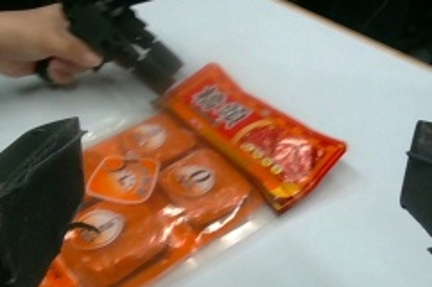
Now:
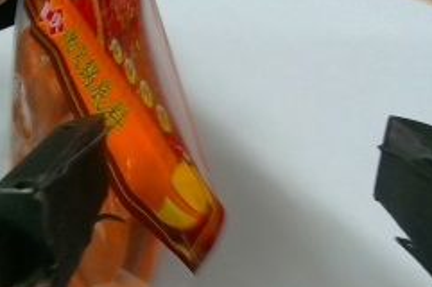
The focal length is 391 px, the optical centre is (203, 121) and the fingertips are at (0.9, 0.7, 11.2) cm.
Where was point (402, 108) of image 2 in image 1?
[384, 140]
